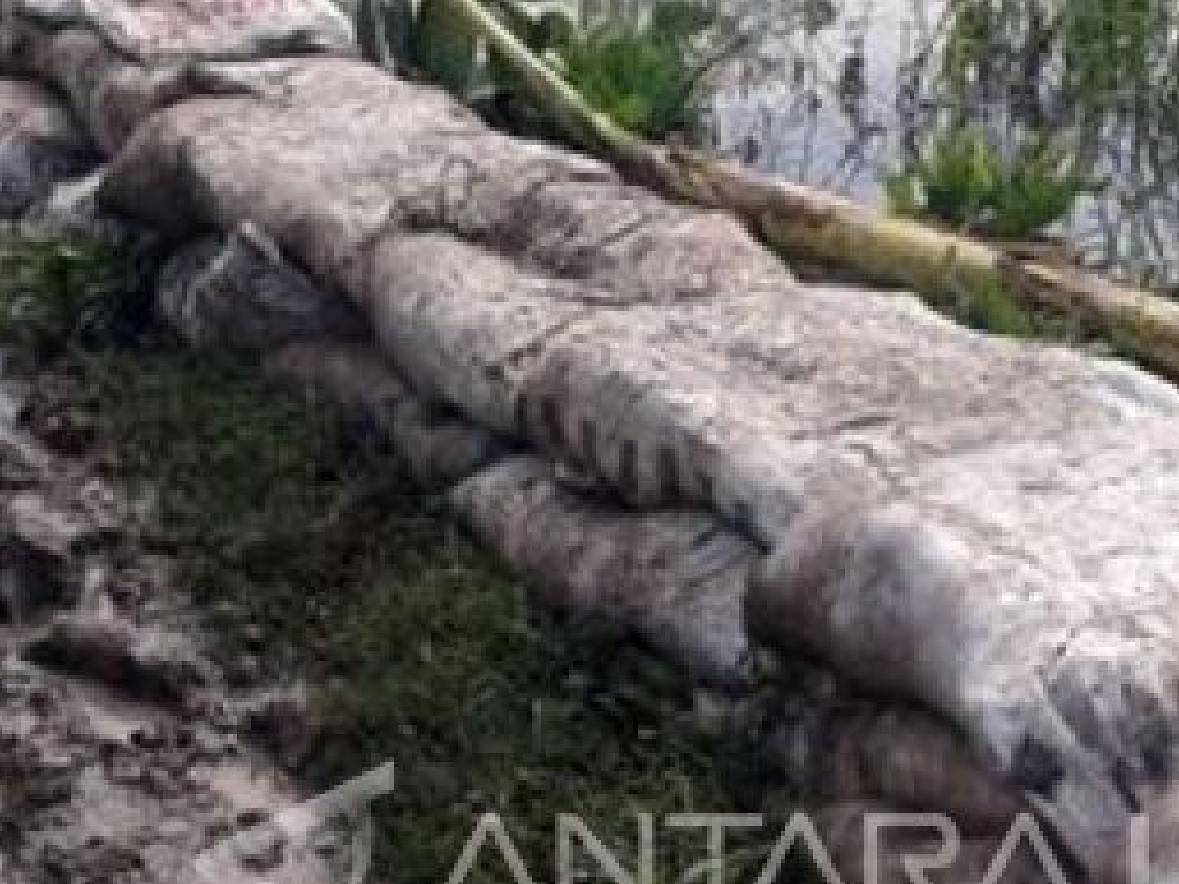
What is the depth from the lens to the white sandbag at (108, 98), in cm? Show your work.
Edges: (38, 38), (126, 140)
True size parallel to the image plane ≈ 21.8 cm
Apparent size = √((126 − 38)² + (140 − 38)²) = 135 px
Focal length ≈ 2860 px
Distance from the camera = focal length × true size ÷ apparent size = 2860 × 21.8 ÷ 135 = 461.8 cm
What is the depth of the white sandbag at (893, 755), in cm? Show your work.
Edges: (767, 745), (1021, 798)
True size parallel to the image plane ≈ 23.4 cm
Apparent size = √((1021 − 767)² + (798 − 745)²) = 259 px
Distance from the camera = focal length × true size ÷ apparent size = 2860 × 23.4 ÷ 259 = 258.4 cm
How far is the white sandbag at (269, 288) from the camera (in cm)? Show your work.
Edges: (157, 311), (327, 288)
True size parallel to the image plane ≈ 23.4 cm
Apparent size = √((327 − 157)² + (311 − 288)²) = 172 px
Distance from the camera = focal length × true size ÷ apparent size = 2860 × 23.4 ÷ 172 = 389.1 cm
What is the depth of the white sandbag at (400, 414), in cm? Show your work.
Edges: (290, 341), (473, 474)
True size parallel to the image plane ≈ 28.9 cm
Apparent size = √((473 − 290)² + (474 − 341)²) = 226 px
Distance from the camera = focal length × true size ÷ apparent size = 2860 × 28.9 ÷ 226 = 365.7 cm
